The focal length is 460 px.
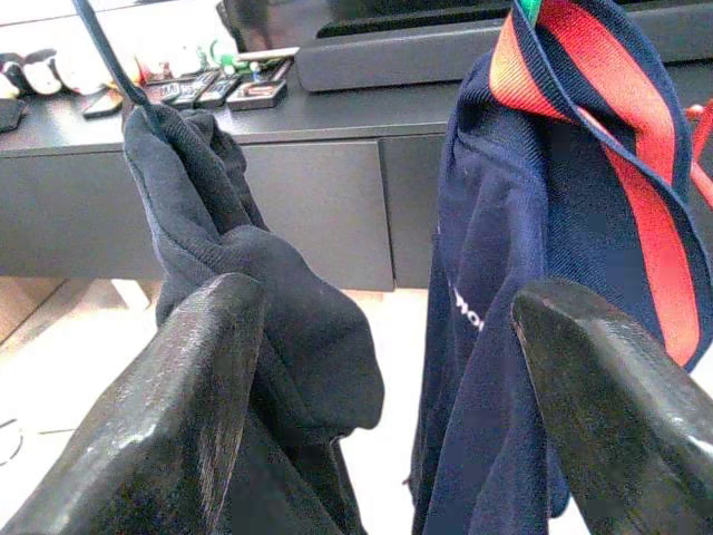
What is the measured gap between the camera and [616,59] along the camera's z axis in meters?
0.11

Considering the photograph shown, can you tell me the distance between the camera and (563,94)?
108 mm

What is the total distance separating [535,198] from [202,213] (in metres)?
0.13

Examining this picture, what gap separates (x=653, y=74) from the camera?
113 millimetres

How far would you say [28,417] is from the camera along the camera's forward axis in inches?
40.85

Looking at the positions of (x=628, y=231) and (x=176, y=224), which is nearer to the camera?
(x=628, y=231)

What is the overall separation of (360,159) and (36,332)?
113.5 cm

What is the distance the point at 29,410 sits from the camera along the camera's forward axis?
1.05 m

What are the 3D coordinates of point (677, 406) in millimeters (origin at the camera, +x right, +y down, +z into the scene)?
(40, 18, 58)

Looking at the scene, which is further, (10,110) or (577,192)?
(10,110)

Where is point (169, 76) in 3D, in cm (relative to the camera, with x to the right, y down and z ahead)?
(-45.3, -44.5, 104.9)

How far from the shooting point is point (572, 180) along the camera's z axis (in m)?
0.12

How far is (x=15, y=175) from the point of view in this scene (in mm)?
870

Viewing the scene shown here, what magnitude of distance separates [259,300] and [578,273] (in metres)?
0.09

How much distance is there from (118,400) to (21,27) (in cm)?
144.4

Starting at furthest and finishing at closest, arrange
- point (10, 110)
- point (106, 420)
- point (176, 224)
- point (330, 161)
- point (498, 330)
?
point (10, 110) > point (330, 161) > point (176, 224) > point (498, 330) > point (106, 420)

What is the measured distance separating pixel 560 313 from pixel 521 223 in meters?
0.04

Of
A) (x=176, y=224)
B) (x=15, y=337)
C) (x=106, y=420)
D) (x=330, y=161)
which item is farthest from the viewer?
(x=15, y=337)

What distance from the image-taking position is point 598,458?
0.07 metres

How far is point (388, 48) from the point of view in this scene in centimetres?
74.8

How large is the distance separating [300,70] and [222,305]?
0.81 metres

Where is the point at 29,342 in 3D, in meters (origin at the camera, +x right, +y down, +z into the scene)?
(-0.921, 0.211, 1.231)

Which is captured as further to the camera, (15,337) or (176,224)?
(15,337)
